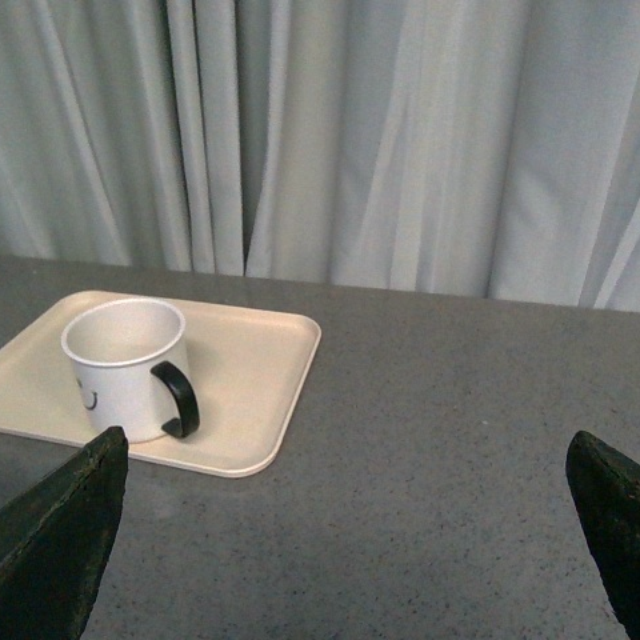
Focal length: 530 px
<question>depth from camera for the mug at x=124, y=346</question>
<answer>About 45.8 centimetres</answer>
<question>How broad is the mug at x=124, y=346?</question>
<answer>About 8.4 centimetres</answer>
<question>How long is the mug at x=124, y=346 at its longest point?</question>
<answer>About 11.9 centimetres</answer>
